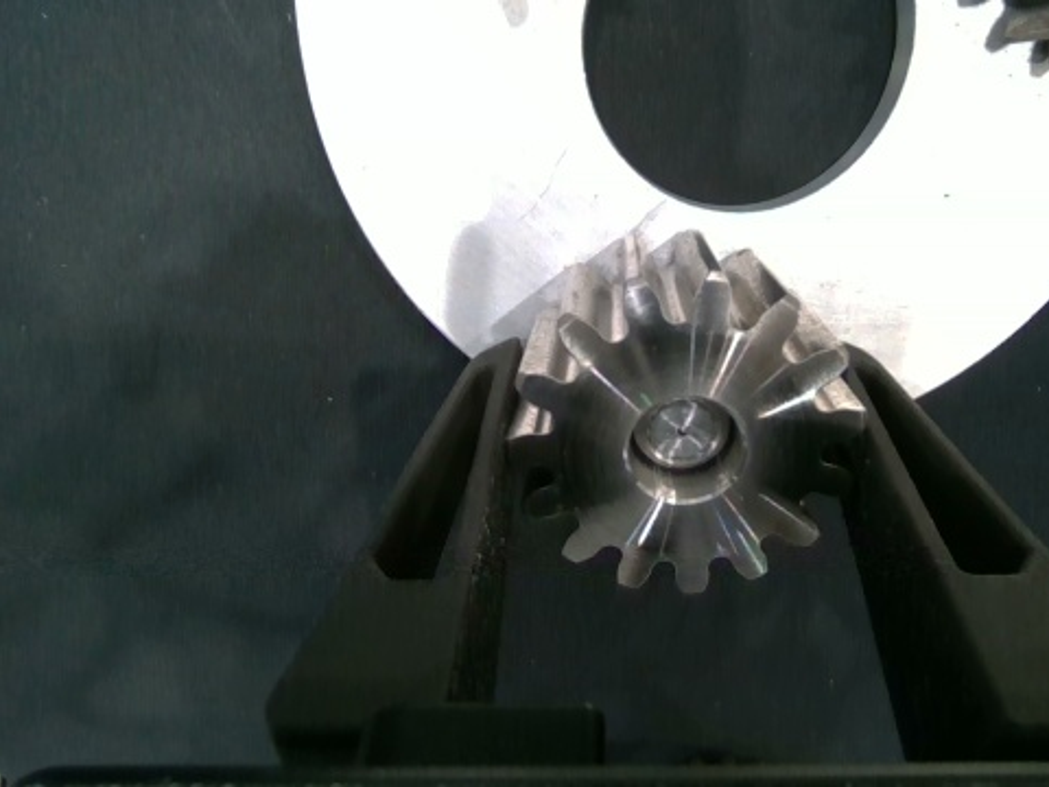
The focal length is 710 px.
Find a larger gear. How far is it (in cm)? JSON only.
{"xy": [682, 444], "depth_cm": 10.3}
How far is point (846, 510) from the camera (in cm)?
10.3
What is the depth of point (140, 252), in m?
0.129
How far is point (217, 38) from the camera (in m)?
0.115
